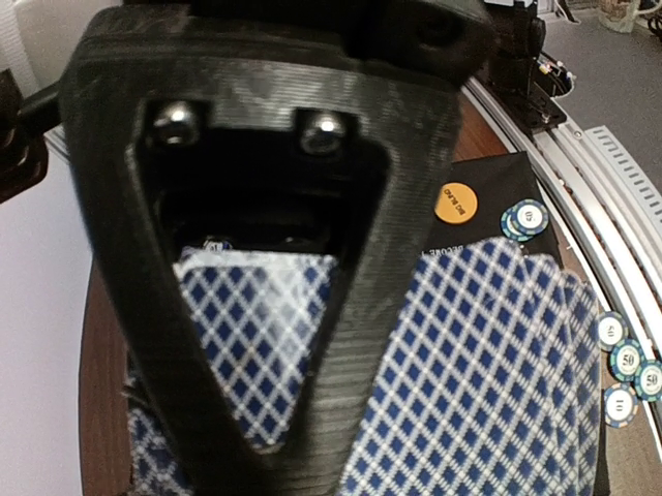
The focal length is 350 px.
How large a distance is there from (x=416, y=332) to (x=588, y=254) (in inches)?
13.40

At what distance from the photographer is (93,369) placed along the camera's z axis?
42.7cm

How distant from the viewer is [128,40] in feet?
0.124

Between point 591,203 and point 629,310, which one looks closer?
point 629,310

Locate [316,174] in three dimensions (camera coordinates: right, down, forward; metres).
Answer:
(-0.004, -0.014, 0.056)

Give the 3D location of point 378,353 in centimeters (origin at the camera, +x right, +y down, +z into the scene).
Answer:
(0.5, 1.4, 4.9)

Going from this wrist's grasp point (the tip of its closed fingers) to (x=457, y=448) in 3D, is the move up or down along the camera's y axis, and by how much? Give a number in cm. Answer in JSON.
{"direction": "up", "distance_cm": 2.1}

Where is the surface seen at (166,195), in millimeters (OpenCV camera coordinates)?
(-31, -11, 56)

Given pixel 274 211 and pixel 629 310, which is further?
pixel 629 310

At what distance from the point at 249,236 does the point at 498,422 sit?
0.178 feet

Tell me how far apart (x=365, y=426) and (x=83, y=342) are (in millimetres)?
610

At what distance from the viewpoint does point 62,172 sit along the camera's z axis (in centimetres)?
53.1

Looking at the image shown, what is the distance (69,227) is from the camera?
1.711 feet

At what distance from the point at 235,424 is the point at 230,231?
33 mm

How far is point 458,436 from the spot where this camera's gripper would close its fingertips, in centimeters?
5.3

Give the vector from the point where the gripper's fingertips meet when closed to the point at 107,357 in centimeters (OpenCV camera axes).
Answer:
(-35.2, 9.6, 33.4)

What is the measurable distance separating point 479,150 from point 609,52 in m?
0.361

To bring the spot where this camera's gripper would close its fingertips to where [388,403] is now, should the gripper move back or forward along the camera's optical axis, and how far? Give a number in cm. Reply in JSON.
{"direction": "back", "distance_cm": 4.2}

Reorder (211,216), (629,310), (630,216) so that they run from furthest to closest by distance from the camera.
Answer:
(630,216) → (629,310) → (211,216)

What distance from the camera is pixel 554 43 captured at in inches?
17.20

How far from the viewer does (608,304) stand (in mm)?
271

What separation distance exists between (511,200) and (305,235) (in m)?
0.334

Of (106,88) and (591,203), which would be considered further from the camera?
(591,203)

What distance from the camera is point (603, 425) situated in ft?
0.708

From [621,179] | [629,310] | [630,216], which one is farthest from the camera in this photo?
[621,179]

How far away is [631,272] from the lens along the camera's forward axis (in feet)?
0.869

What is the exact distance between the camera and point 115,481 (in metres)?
0.329
